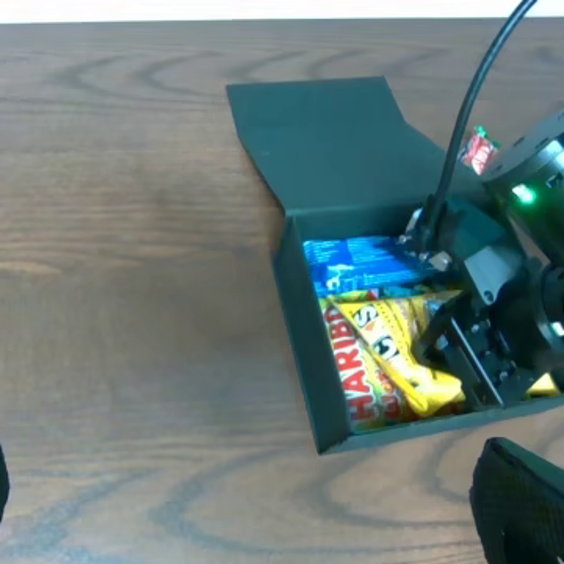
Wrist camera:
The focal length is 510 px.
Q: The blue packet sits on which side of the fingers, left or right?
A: The blue packet? right.
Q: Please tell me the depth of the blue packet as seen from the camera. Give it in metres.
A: 0.444 m, roughly.
